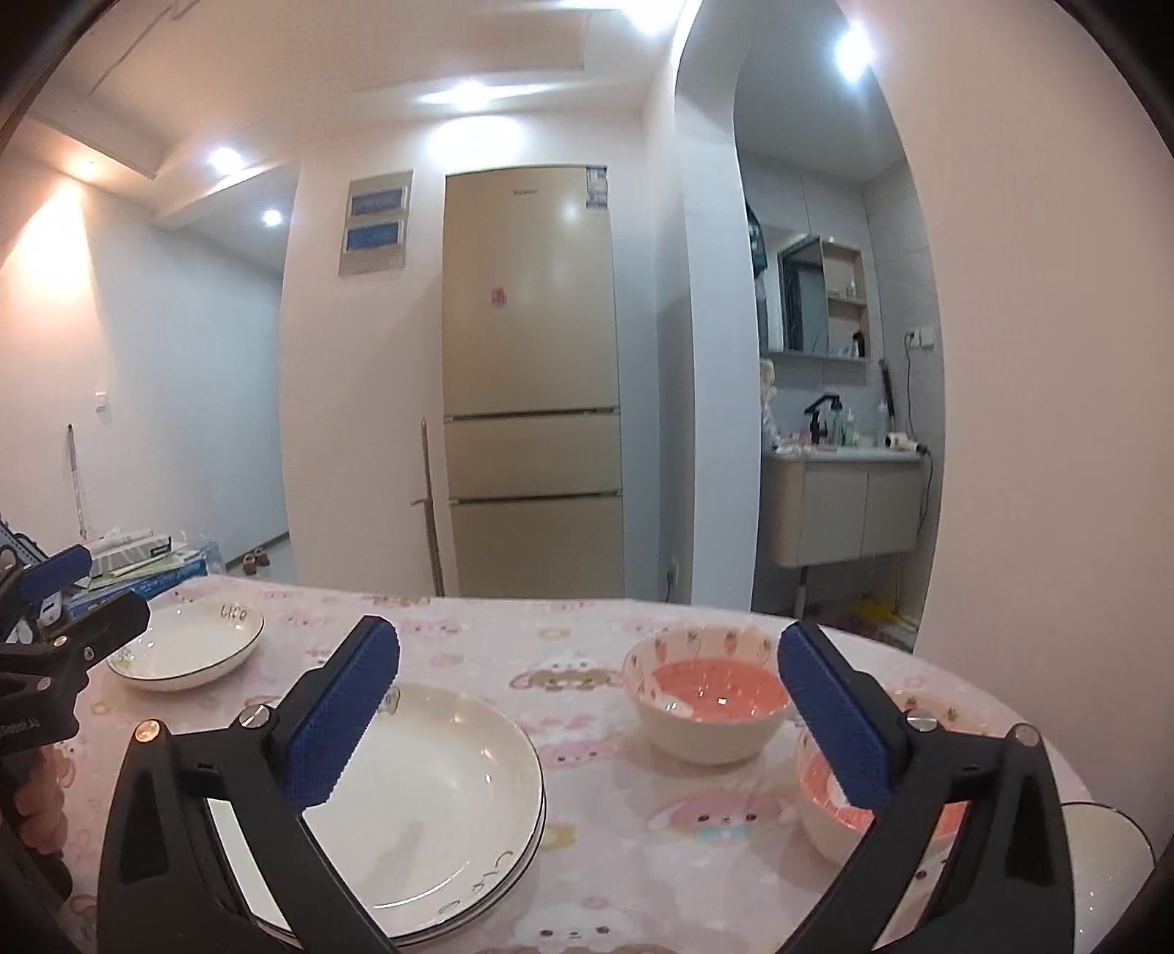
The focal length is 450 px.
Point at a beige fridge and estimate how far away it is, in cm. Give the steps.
Position in the image: (532, 376)
Edge pixels: (444, 385), (618, 381)
Size in pixels = √((618 − 444)² + (385 − 381)²) = 174 px
True size ≈ 51.5 cm
Depth = focal length × true size ÷ size in pixels = 450 × 51.5 ÷ 174 = 133.2 cm
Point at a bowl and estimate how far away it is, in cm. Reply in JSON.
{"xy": [706, 693], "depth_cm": 30.7}
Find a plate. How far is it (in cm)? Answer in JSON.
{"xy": [434, 816], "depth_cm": 19.6}
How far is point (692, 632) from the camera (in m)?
0.324
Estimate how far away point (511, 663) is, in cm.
39.4
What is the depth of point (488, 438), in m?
1.295
